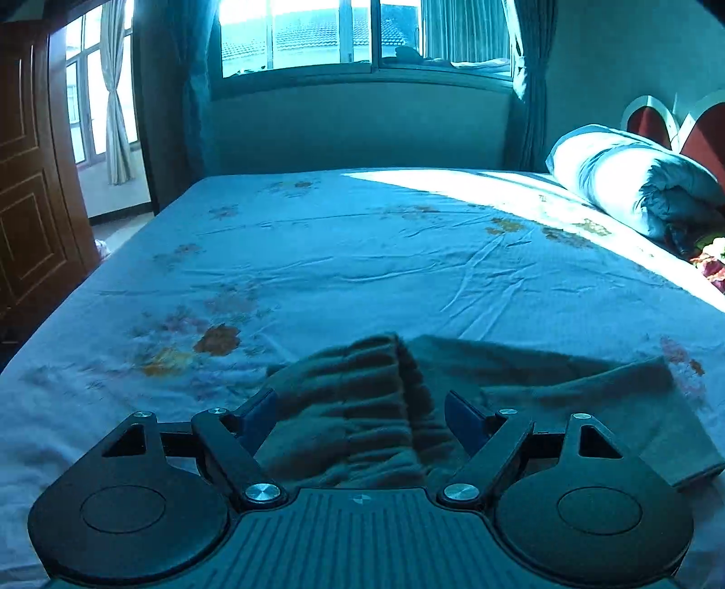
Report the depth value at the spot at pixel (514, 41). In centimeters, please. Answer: I'd say 124.7 centimeters.
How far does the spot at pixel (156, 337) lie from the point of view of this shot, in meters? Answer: Estimated at 0.411 meters.
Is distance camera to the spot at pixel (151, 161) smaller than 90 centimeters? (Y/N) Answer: N
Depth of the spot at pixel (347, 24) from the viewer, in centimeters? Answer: It's about 137.5 centimeters away.
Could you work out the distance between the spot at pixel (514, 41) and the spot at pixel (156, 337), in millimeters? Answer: Roughly 2056 millimeters in a straight line.
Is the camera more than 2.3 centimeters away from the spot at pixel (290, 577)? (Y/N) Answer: Y
